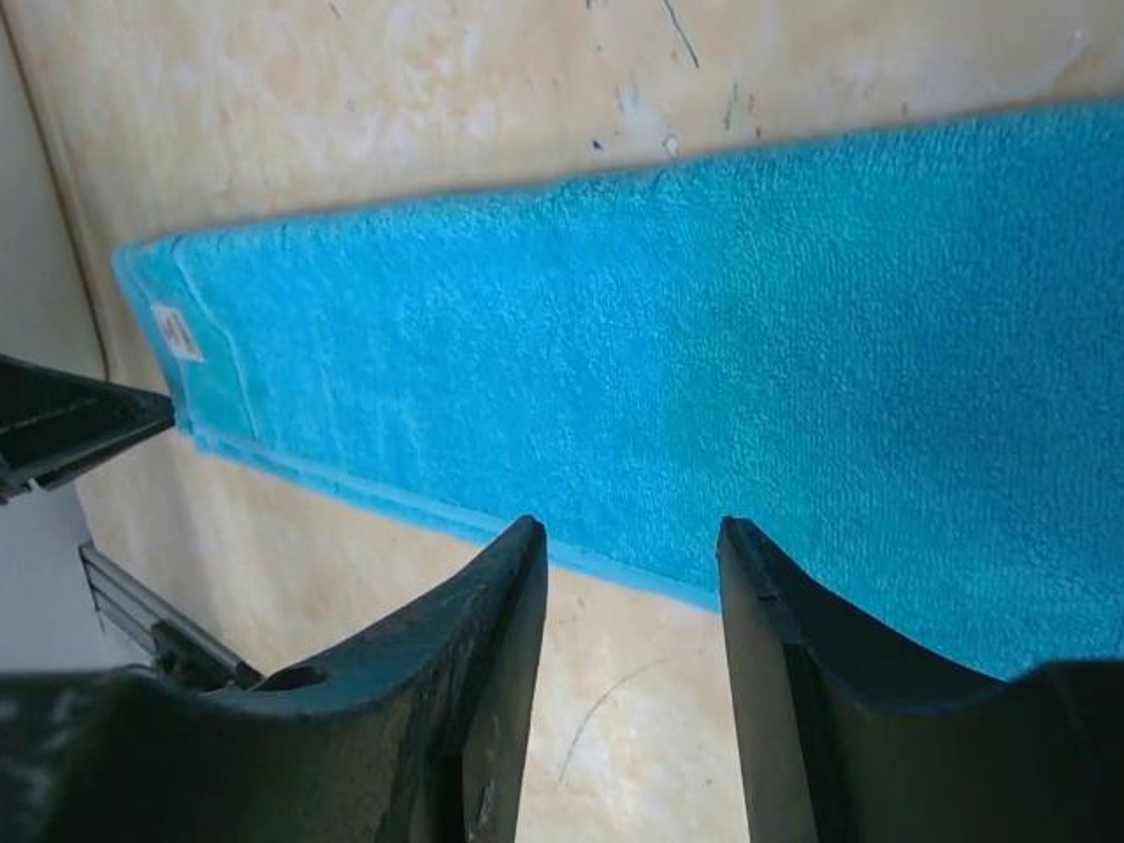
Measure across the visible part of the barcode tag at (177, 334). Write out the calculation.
Actual size ≈ 3.3 cm
Edge pixels: (163, 305), (190, 360)
Size in pixels = √((190 - 163)² + (360 - 305)²) = 61 px
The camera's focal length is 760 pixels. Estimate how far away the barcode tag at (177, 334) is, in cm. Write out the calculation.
Distance = focal length × actual size / size in pixels = 760 × 3.3 / 61 = 41.1 cm
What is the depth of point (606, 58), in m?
0.198
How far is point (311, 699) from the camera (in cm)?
6.2
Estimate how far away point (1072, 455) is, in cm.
14.7
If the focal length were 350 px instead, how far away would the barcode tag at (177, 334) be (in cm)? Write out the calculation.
Distance = focal length × actual size / size in pixels = 350 × 3.3 / 61 = 18.9 cm
